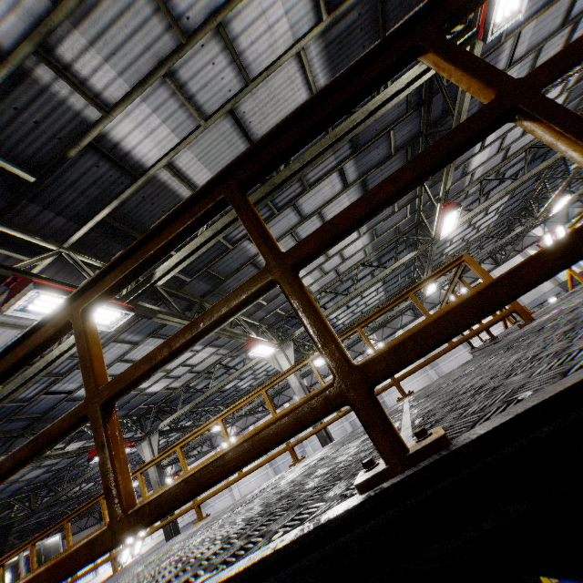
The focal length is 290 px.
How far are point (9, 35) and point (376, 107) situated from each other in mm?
4632

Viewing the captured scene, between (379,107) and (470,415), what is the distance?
5.09 m

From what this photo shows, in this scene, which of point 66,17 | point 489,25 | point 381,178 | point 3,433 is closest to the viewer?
point 66,17

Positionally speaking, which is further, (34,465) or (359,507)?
(34,465)

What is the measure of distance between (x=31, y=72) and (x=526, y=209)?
22061 mm

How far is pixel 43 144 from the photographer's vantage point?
12.9 feet

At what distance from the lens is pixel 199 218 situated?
1.35 metres

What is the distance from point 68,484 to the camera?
17344mm

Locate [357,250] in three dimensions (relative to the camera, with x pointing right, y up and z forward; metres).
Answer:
(2.55, 1.57, 11.27)

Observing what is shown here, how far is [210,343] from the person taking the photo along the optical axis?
11359 mm

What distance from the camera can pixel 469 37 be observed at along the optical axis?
4480mm

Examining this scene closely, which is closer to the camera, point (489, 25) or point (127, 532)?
point (127, 532)

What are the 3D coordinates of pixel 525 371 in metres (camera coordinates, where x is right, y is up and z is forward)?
(0.93, -0.32, 1.16)

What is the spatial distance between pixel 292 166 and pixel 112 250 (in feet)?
12.9

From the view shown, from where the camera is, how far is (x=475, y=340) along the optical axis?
904 inches

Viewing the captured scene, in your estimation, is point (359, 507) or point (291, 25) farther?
point (291, 25)

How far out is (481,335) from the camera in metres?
22.9

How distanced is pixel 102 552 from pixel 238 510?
80.2 inches

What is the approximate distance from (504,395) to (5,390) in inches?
335

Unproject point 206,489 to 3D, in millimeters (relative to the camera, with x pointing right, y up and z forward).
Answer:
(-287, -668, 982)

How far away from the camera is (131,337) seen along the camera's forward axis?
336 inches

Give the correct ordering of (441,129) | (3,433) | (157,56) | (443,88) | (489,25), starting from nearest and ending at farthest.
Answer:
(157,56) < (489,25) < (443,88) < (441,129) < (3,433)

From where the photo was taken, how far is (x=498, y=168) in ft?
36.6
